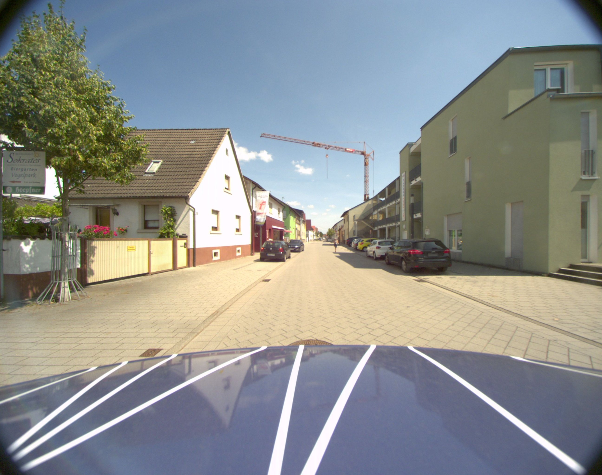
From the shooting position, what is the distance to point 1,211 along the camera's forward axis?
5.79m

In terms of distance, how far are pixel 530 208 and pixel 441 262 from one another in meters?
3.77

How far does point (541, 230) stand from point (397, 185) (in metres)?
22.2

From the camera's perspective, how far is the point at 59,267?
573 centimetres

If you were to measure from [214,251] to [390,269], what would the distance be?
33.2 ft

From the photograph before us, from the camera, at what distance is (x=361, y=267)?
470 inches

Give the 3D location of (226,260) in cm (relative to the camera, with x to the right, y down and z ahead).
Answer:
(-504, 136, 1409)

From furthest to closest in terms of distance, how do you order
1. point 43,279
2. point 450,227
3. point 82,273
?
1. point 450,227
2. point 82,273
3. point 43,279

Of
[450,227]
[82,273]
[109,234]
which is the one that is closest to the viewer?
[82,273]

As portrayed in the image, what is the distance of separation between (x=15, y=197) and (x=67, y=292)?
2.43 meters

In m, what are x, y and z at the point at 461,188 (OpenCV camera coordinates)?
(9.07, -2.95, 12.05)

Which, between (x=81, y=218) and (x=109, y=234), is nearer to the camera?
(x=109, y=234)

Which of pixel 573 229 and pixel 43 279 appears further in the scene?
pixel 573 229

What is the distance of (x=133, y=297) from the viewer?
19.7 feet

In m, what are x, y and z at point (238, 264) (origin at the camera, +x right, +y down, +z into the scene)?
(-4.00, 1.55, 13.35)

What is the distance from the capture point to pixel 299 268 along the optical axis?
1188cm

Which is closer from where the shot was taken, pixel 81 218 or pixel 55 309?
pixel 55 309

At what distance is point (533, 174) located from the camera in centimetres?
793

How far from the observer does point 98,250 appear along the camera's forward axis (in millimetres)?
6752

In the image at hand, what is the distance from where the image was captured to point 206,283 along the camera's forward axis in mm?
7771

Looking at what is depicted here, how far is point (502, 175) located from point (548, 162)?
1.87 metres

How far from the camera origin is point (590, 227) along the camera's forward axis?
737 cm

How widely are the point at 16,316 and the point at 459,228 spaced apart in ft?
57.5
